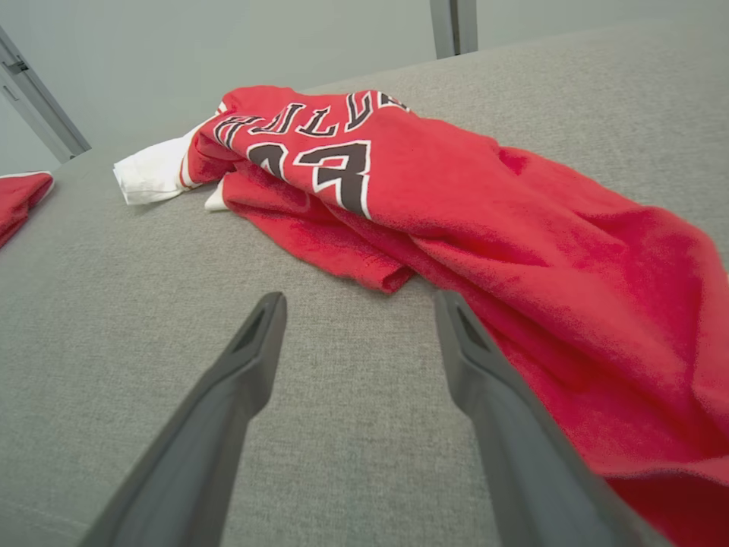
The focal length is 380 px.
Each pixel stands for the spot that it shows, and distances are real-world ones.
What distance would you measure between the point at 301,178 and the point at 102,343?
0.532 feet

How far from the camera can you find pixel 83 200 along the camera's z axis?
0.371 meters

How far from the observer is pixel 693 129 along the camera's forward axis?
0.208 meters

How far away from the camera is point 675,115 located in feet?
0.725

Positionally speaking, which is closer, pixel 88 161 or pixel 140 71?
pixel 88 161

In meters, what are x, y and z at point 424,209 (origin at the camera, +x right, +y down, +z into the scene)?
(0.025, -0.026, 0.157)

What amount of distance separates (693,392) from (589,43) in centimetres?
34.5

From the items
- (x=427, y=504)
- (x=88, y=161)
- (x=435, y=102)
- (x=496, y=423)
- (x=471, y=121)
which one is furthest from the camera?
(x=88, y=161)

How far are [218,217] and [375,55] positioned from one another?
2.129 ft

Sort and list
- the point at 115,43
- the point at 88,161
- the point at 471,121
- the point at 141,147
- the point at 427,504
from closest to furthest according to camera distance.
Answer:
1. the point at 427,504
2. the point at 471,121
3. the point at 141,147
4. the point at 88,161
5. the point at 115,43

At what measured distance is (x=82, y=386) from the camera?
210 millimetres

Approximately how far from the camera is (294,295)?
0.659 ft

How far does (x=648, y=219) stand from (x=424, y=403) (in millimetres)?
109

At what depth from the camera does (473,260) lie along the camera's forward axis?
14.5 centimetres

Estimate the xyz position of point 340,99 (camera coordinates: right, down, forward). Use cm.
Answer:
(-1.7, -12.6, 27.1)

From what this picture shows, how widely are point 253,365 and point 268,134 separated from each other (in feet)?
0.607

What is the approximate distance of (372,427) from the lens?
0.154 m

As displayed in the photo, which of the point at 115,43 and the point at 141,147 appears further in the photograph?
the point at 115,43

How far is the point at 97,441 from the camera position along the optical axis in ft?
0.619

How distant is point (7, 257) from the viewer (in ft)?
1.096

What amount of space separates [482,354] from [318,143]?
17.7cm

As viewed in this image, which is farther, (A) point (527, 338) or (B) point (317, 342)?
(B) point (317, 342)

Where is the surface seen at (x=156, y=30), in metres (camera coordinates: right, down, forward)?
(-0.450, -0.527, 0.775)
